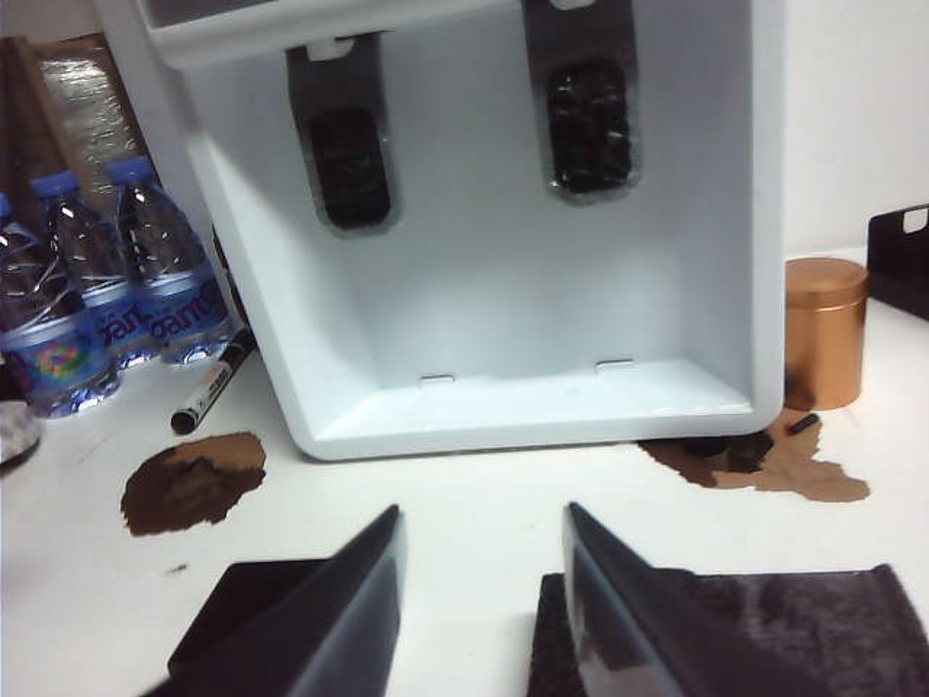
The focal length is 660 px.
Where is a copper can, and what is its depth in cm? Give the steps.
Pixel: (828, 289)
Endpoints: (824, 409), (827, 259)
Apparent size = √((827 - 824)² + (409 - 259)²) = 150 px
Real size ≈ 7.2 cm
Depth = focal length × real size / apparent size = 660 × 7.2 / 150 = 31.7 cm
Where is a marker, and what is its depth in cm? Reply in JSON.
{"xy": [185, 420], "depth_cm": 44.7}
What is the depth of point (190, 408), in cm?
45.2
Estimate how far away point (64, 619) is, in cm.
30.9
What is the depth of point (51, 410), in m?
0.508
